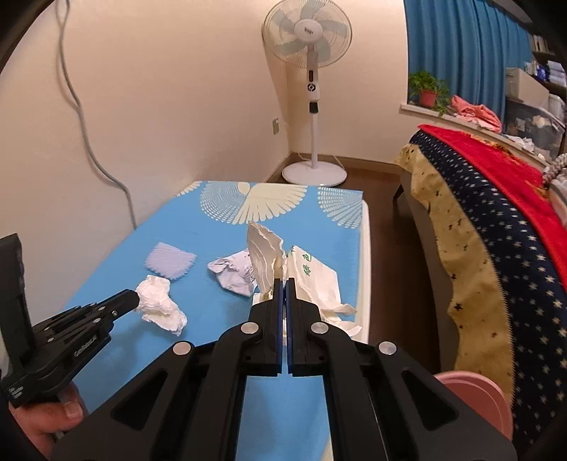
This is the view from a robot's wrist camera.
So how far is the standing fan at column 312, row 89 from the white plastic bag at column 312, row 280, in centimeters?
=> 116.4 centimeters.
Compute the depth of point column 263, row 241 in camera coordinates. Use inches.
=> 6.1 inches.
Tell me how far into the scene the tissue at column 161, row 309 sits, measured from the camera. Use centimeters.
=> 19.0 centimeters.
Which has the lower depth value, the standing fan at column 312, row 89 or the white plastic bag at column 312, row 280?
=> The white plastic bag.
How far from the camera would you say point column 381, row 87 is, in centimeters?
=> 101.6 centimeters.
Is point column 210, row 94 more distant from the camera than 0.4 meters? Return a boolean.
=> True
